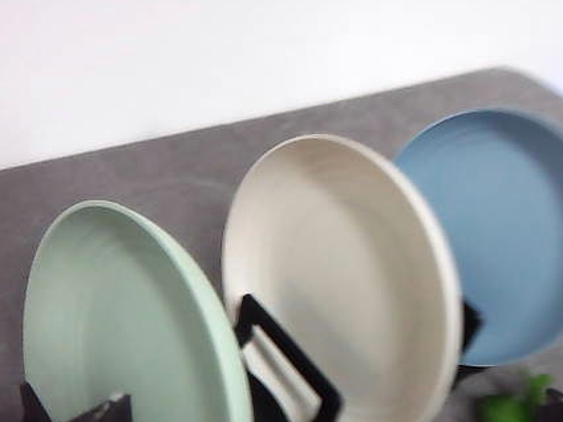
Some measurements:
1. In this image, would the blue plate at (515, 197) be right or left of the green plate at (125, 316)?
right
2. Toward the green plate at (125, 316) in the image: is the blue plate at (515, 197) moved up or down?
down
3. If the gripper moves 170 mm forward, will its fingertips undershoot the blue plate at (515, 197)?
yes
